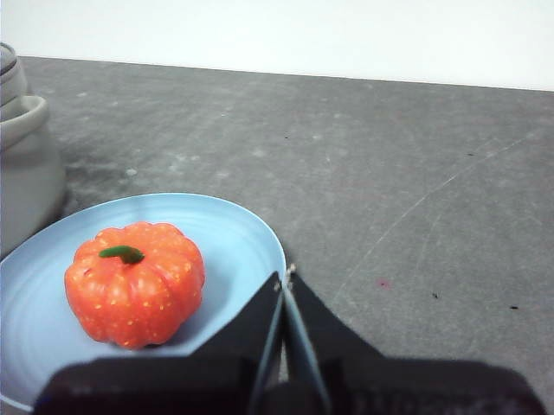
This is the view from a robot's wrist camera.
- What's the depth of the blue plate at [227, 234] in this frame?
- 33.0 cm
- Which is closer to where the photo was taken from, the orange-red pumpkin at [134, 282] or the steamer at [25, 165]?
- the orange-red pumpkin
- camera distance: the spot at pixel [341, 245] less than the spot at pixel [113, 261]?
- no
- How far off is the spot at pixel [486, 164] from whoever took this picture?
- 44.7 cm
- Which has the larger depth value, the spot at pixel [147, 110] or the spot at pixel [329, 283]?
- the spot at pixel [147, 110]
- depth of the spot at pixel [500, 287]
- 29.0 cm
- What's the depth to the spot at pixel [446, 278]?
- 29.8 cm
